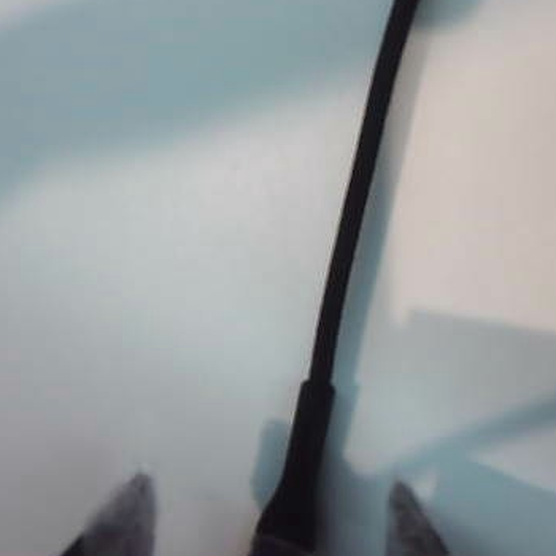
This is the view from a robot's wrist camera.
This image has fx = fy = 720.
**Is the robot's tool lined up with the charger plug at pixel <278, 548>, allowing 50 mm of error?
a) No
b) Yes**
b

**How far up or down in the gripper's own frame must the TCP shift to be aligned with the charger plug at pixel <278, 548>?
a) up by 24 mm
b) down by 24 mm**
b

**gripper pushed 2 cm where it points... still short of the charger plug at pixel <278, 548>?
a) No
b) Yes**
a

